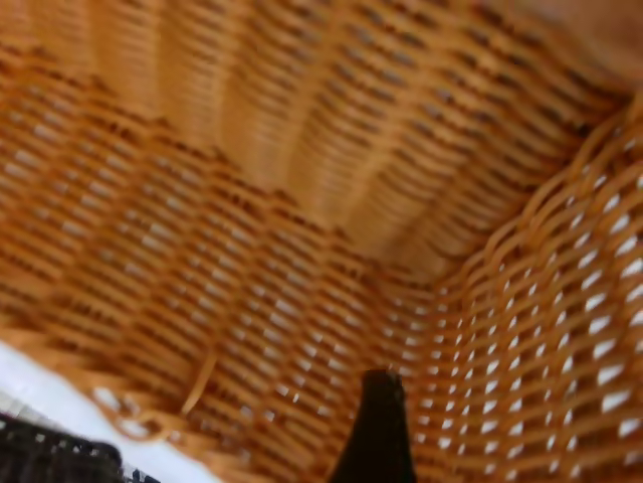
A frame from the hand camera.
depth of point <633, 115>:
15.3 centimeters
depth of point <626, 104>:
15.3 centimeters
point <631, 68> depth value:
14.6 centimeters
